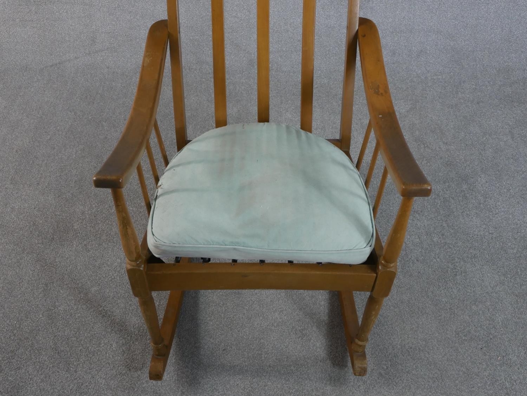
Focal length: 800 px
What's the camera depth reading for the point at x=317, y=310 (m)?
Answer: around 2.16m
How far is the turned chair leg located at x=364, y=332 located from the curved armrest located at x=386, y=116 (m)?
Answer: around 0.53m
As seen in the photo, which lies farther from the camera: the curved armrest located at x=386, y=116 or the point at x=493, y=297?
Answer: the point at x=493, y=297
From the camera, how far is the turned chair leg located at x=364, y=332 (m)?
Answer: around 1.91m
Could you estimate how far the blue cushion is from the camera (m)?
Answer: around 1.73m
